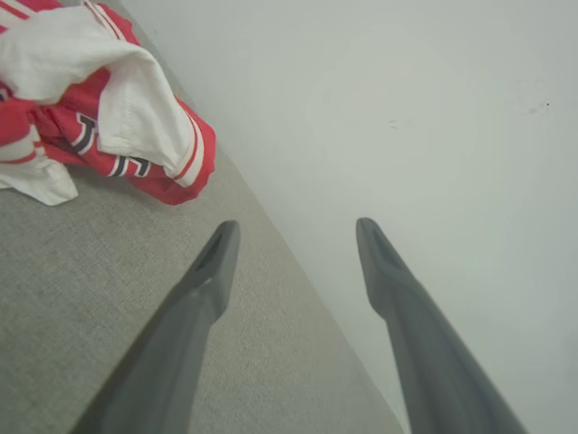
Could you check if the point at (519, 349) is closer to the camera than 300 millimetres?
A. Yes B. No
B

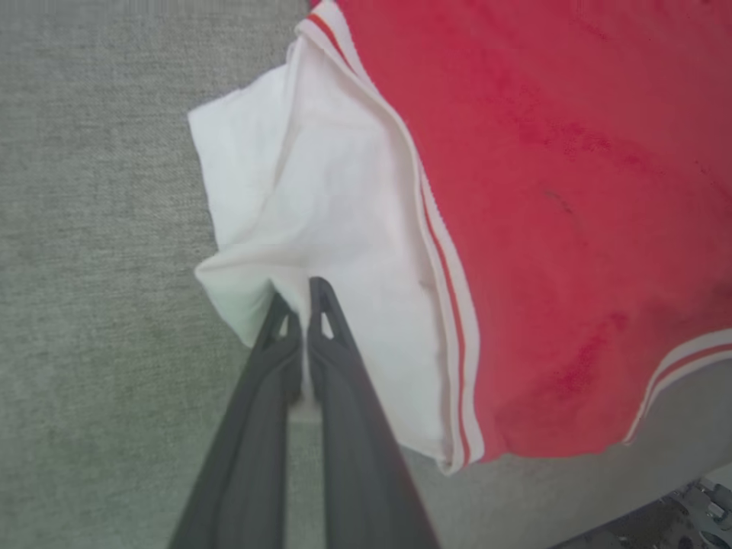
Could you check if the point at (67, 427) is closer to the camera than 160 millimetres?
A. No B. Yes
B

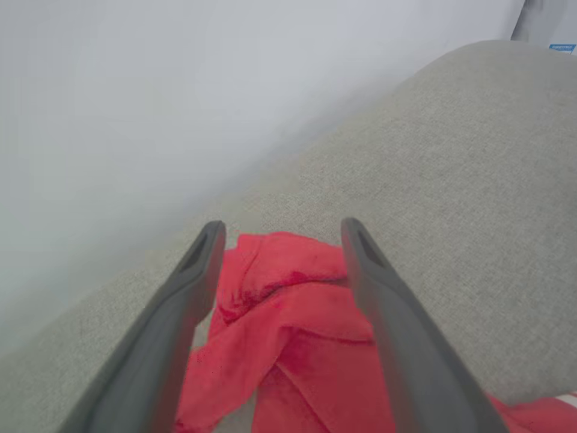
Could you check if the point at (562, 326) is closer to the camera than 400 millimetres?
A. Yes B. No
A

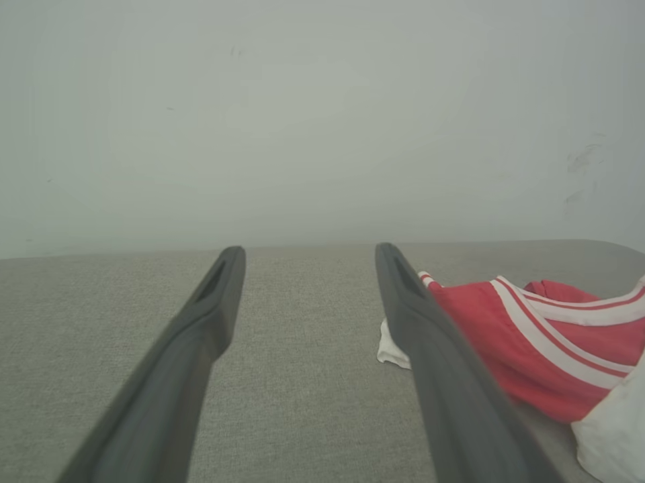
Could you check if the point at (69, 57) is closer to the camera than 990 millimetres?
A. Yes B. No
A

